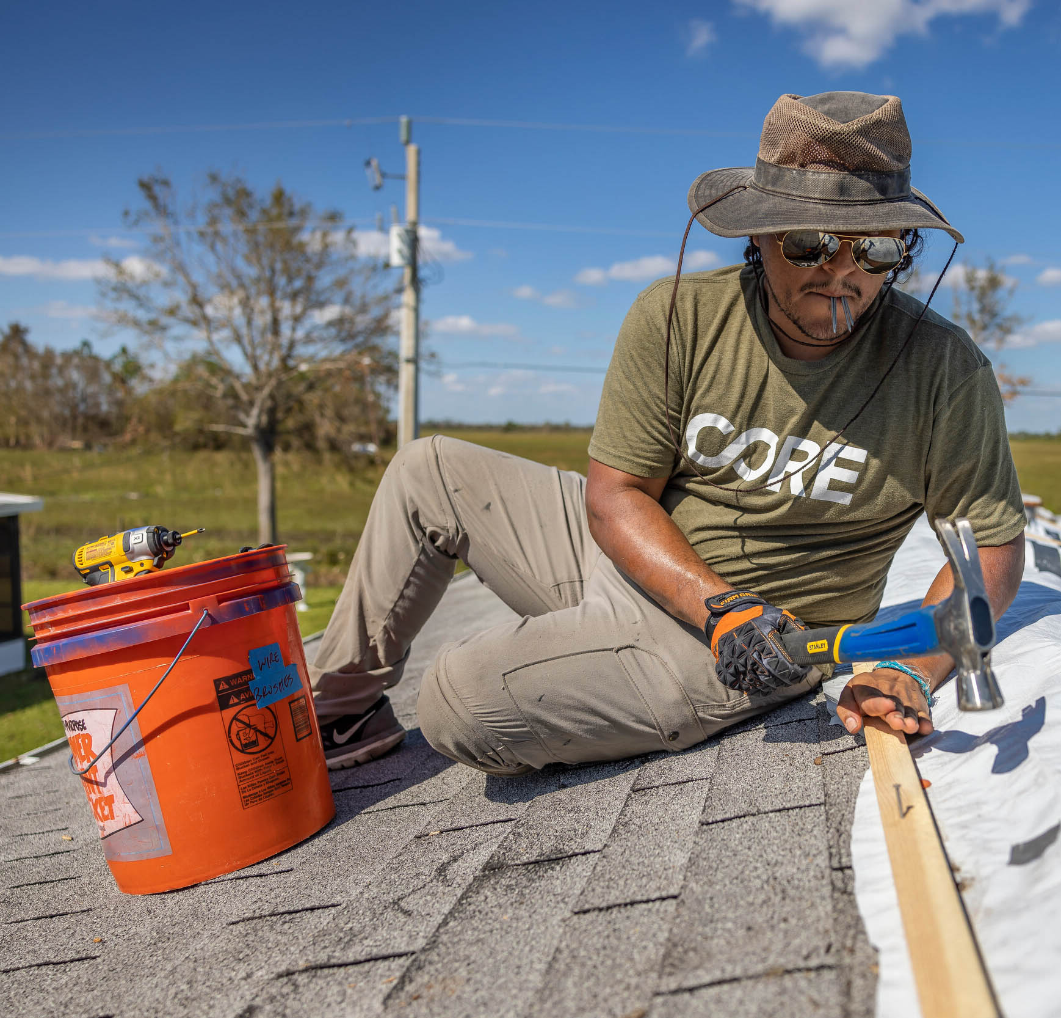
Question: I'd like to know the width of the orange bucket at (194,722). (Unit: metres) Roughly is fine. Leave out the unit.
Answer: 0.3

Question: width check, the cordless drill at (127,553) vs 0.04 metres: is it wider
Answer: Yes

